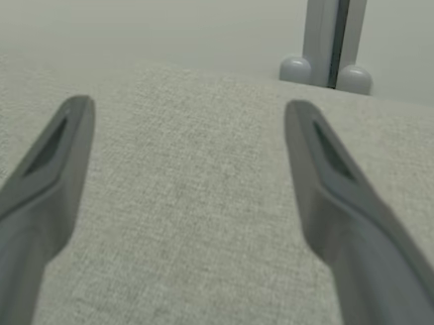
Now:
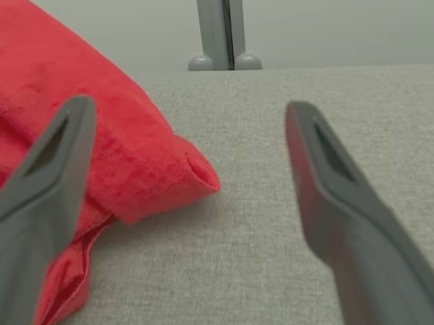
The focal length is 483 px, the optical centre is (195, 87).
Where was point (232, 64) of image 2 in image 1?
[334, 76]
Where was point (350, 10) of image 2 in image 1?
out of view
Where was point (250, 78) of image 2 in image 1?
[397, 116]
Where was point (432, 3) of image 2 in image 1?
out of view
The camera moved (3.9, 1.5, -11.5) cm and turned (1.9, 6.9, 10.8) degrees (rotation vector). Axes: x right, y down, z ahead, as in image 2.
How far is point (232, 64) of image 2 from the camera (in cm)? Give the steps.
Same point in image 1: (334, 76)
Lens distortion: small
Without the rotation = (334, 76) rotated by (-1.9, -6.9, -10.8) degrees = (270, 72)
Shift in x = 270 - 232 = 38 px
Pixels from centre = 270 - 195 = 75 px
Depth = (focal length · move right - pixels from centre · move ahead) / shift = (483 · 3.9 - 75 · (-11.5)) / 38 = (1883.7 - (-862.5)) / 38 = 2746.2 / 38 = 72.3 cm
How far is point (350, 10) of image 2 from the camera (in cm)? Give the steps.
Same point in image 1: out of view, so can't triangulate
Estimated depth ≈ 64.8 cm
